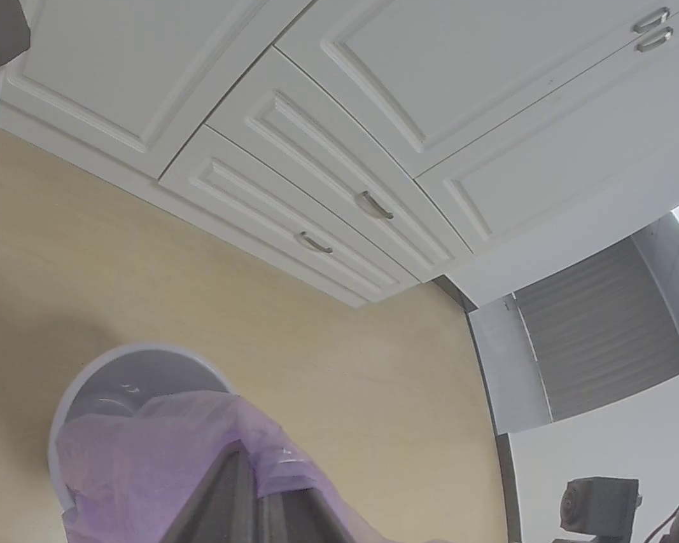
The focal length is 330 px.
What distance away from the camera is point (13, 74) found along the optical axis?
0.327 metres

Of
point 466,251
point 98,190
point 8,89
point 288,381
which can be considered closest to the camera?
point 8,89

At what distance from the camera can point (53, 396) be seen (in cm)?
35.1

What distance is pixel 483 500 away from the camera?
152.9cm

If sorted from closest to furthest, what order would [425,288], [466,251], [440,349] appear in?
[466,251] < [440,349] < [425,288]

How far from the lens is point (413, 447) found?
114.6 centimetres

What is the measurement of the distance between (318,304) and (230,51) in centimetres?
75.1

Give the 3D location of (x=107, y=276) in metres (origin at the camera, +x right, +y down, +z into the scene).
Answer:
(-0.424, 0.008, 0.510)

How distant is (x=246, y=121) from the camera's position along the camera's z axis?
53.0 centimetres

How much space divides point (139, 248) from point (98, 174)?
0.195 metres

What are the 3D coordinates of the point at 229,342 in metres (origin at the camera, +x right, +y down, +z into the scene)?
(-0.236, 0.157, 0.684)

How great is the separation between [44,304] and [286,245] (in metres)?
0.569

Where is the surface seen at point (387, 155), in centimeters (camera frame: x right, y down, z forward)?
(9.9, -22.6, 64.1)

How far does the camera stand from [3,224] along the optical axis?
36.9 centimetres

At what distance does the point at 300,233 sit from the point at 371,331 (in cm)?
57.7

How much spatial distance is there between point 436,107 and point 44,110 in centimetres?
71.2

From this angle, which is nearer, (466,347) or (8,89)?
(8,89)

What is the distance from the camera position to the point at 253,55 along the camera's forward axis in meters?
0.437

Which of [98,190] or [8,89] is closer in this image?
[8,89]

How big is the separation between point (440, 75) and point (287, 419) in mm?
761

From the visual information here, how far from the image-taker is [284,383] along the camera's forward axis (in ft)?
2.512

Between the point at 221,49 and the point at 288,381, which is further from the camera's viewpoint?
the point at 288,381

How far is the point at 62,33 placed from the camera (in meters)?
0.315
